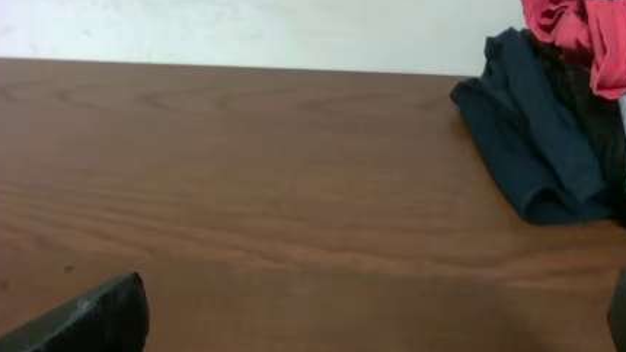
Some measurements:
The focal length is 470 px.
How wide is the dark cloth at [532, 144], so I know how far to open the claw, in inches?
3.3 in.
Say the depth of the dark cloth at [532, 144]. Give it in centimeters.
40.1 cm.
